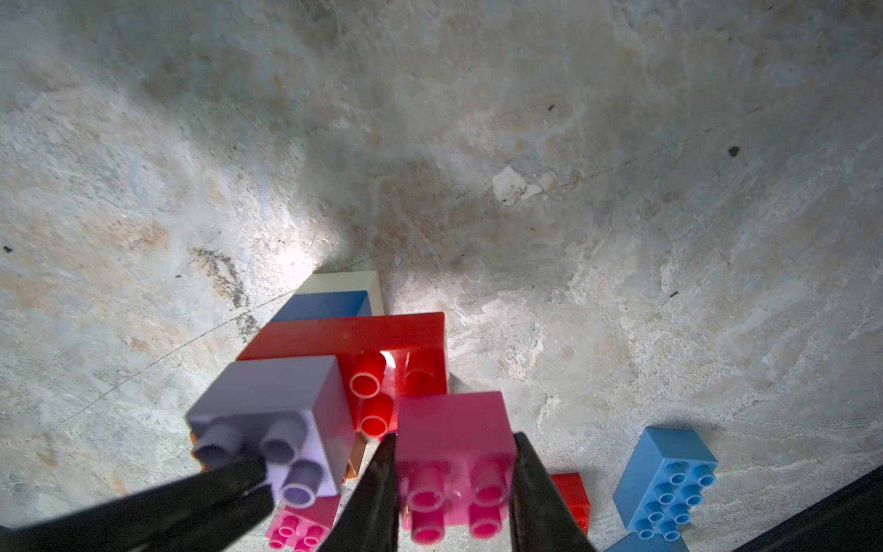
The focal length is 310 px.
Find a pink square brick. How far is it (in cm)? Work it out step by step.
Location: (455, 445)
Opposite edges: (397, 473), (514, 462)
Size in pixels = sqrt((514 - 397)**2 + (473 - 462)**2) = 118 px
Physical size ~ 2.9 cm
Depth = focal length * physical size / size in pixels = 310 * 2.9 / 118 = 7.6 cm
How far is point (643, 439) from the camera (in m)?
0.19
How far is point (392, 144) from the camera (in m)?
0.12
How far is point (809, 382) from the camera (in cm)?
17.6
